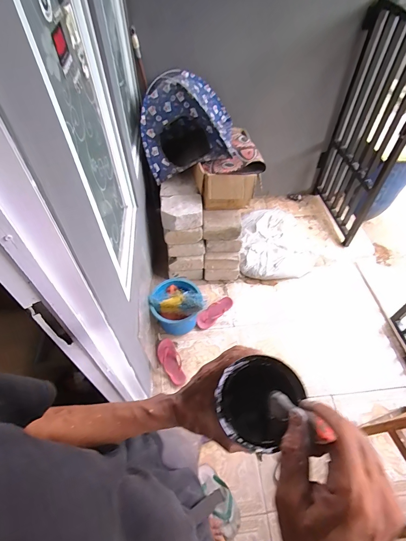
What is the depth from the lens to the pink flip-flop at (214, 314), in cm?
165.4
